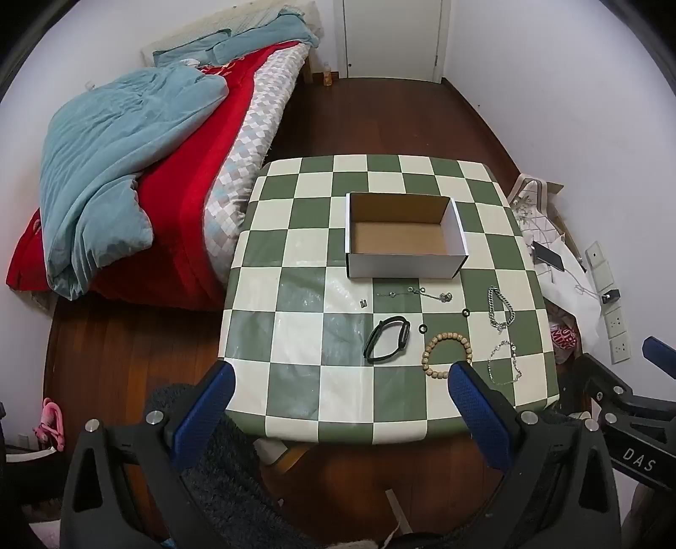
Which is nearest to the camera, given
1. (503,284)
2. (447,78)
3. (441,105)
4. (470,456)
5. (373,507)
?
(503,284)

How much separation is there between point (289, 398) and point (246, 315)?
149 mm

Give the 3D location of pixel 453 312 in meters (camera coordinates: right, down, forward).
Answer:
(0.178, 0.041, 0.382)

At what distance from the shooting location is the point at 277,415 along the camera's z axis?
1.076ft

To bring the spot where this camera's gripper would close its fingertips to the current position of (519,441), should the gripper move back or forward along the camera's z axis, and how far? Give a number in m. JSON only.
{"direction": "back", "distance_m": 0.076}

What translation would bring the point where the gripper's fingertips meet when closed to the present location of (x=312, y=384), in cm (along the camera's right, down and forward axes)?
(-3.8, 10.3, 21.7)

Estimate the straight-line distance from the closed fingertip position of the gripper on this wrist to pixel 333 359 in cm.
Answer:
24.2

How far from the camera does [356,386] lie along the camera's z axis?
34.4cm

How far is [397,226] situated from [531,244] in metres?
0.601

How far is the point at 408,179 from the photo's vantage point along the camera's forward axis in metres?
0.511

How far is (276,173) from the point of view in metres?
0.540

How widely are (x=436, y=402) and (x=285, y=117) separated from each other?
1806 millimetres

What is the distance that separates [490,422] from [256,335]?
0.363 metres

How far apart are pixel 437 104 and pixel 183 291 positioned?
6.676 ft

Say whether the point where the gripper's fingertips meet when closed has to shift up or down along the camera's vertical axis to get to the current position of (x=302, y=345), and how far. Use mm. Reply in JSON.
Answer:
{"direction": "down", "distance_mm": 52}

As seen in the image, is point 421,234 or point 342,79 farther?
point 342,79

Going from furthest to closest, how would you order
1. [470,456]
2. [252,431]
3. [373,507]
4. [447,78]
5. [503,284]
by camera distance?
[447,78] → [470,456] → [373,507] → [503,284] → [252,431]

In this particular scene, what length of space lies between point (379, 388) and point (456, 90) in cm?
231.0

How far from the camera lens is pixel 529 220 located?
75.1 centimetres

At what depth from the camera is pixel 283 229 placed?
466mm

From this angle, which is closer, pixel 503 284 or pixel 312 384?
pixel 312 384

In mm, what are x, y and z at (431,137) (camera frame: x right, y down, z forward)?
(543, -882, 1290)

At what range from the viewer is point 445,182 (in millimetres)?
506

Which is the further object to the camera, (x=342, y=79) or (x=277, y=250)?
(x=342, y=79)

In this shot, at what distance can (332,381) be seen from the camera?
13.70 inches

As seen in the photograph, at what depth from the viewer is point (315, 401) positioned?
336mm

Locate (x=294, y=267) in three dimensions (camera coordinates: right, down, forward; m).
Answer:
(-0.077, -0.032, 0.430)
